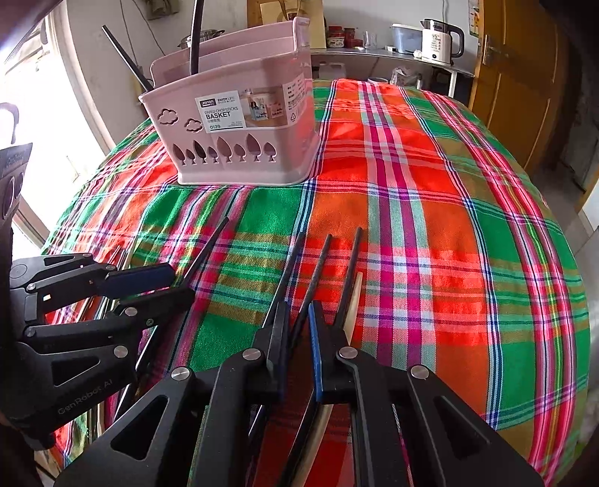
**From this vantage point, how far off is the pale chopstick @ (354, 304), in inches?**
5.0 inches.

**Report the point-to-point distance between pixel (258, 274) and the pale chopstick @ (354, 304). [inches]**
2.5 inches.

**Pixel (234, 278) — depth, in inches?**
5.7 inches.

